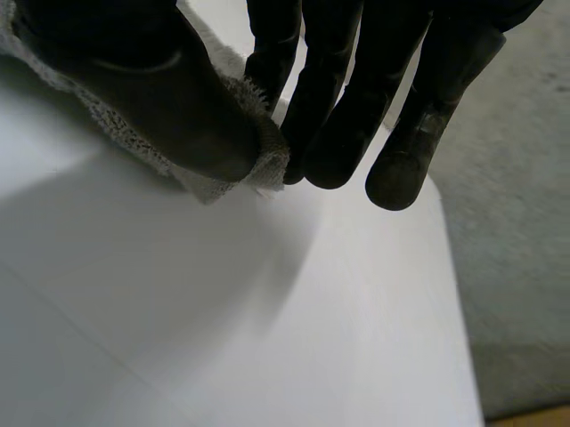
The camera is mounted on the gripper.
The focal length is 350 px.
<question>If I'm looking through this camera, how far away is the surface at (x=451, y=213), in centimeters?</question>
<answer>Maybe 61.2 cm.</answer>
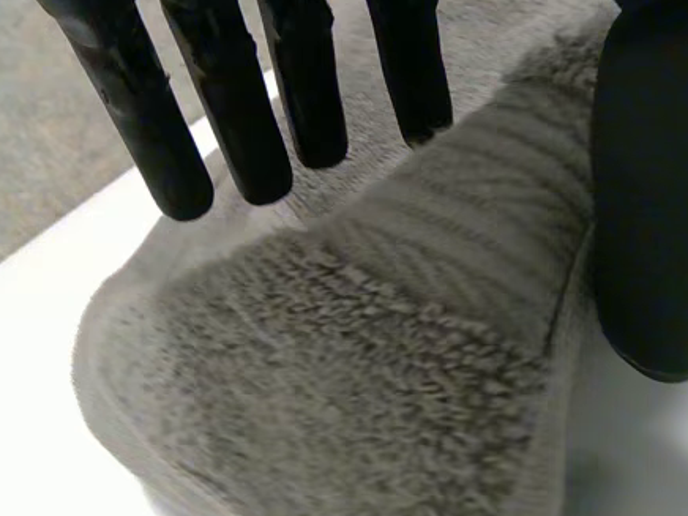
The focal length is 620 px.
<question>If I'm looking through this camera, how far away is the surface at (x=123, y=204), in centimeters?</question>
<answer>Maybe 57.3 cm.</answer>
